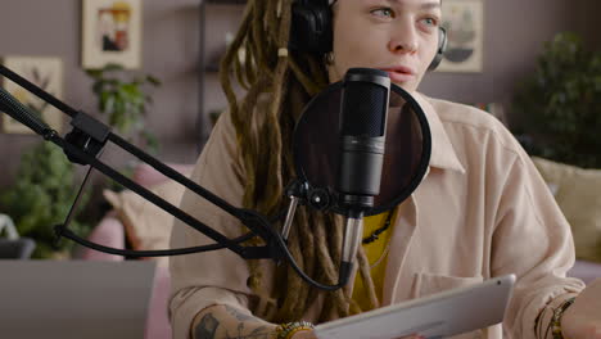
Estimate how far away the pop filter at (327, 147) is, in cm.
63.0
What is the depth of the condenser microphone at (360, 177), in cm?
56.1
